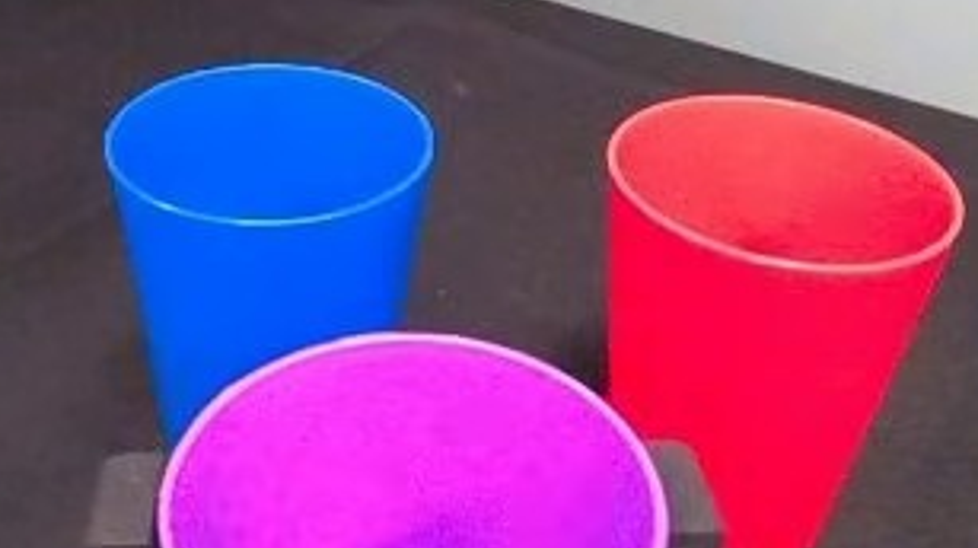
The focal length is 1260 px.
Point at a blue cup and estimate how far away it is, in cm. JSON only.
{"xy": [266, 176], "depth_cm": 28.2}
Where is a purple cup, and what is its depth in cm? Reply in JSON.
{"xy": [415, 527], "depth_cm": 18.7}
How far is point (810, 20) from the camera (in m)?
0.753
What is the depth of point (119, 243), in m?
0.357
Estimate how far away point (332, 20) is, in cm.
49.6
